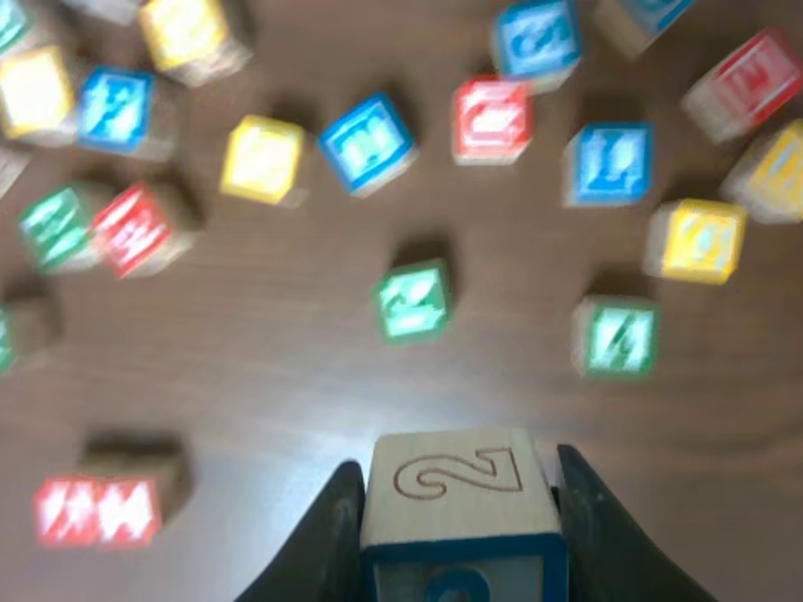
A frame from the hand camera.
(1) Which vertical line of a 3x3 composition grid lies closer to the cube near [698, 226]: left or right?
[1] right
[2] left
Solution: 1
(2) For the cube near [698, 226] to have a larger x coordinate than the green block near [415, 286], which way must the x-axis increase across the image: right or left?
[1] right
[2] left
Solution: 1
